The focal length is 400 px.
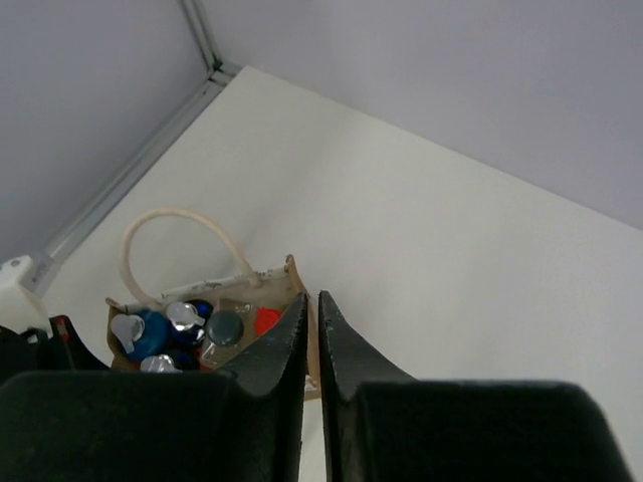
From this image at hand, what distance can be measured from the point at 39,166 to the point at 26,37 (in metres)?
0.19

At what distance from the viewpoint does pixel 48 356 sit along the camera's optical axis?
30.1cm

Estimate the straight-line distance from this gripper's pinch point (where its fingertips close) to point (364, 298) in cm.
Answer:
43.2

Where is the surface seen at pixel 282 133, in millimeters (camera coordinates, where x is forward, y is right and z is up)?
(711, -70, 201)

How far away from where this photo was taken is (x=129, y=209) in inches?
26.17

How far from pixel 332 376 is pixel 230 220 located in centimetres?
58.9

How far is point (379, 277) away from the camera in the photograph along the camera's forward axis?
583 millimetres

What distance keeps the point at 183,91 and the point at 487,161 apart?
610 mm

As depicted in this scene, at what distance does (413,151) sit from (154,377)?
2.248 feet

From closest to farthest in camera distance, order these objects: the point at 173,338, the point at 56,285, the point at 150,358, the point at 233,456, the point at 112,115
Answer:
the point at 233,456 → the point at 150,358 → the point at 173,338 → the point at 56,285 → the point at 112,115

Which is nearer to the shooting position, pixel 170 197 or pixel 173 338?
pixel 173 338

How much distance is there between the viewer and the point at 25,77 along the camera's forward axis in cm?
55.6

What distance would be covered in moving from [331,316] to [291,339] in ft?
0.07

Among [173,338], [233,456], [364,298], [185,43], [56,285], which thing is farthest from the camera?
[185,43]

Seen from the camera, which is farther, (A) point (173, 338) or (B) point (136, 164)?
(B) point (136, 164)

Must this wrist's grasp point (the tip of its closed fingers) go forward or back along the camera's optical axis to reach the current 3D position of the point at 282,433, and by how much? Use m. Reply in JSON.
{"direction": "back", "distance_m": 0.098}

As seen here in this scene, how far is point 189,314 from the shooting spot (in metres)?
0.39

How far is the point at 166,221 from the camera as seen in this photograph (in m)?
0.65

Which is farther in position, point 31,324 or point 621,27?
point 621,27

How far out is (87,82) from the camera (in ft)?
2.08

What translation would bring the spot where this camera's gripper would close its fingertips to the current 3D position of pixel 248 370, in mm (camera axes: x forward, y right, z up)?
(-72, -11, -5)

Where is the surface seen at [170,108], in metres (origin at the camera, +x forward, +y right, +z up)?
(0.800, -0.309, 0.277)

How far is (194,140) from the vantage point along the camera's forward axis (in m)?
0.72

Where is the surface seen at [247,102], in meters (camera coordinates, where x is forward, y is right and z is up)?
(0.750, -0.141, 0.270)

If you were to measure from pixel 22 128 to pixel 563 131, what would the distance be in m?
0.78

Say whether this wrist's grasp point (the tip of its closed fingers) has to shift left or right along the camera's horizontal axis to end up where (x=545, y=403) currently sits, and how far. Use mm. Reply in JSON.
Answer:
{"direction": "right", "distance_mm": 23}

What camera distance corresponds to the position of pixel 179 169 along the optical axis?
694 mm
